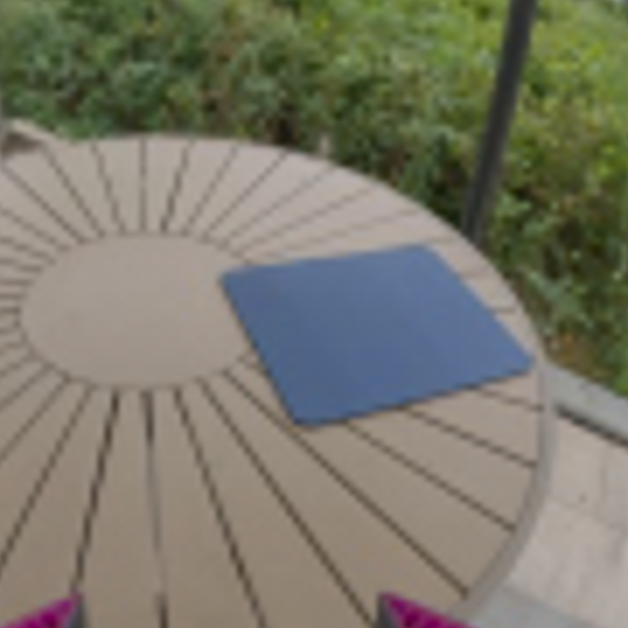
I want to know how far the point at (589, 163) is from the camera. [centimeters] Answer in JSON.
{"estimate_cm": 163.1}
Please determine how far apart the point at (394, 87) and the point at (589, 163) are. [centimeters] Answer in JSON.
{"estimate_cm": 62.8}
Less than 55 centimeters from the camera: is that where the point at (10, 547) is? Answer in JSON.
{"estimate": true}
